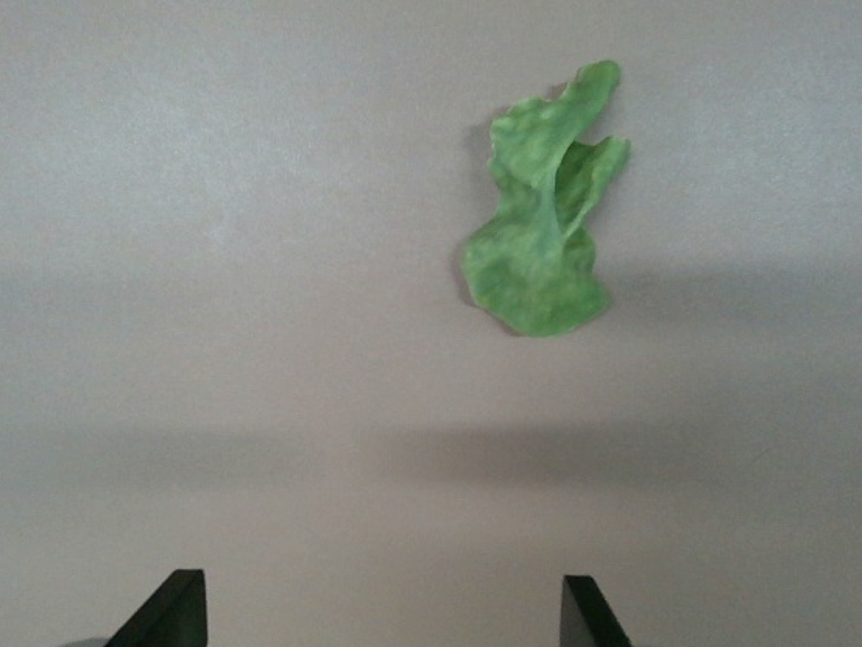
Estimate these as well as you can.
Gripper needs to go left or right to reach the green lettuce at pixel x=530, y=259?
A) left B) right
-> B)
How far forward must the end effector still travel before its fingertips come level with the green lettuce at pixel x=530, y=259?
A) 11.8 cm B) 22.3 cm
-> A)
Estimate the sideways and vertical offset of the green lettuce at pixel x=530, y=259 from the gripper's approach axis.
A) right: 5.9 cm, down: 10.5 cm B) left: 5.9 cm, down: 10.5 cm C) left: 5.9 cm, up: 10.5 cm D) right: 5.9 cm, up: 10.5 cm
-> D)
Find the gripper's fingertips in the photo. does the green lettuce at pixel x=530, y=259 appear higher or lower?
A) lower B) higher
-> B)
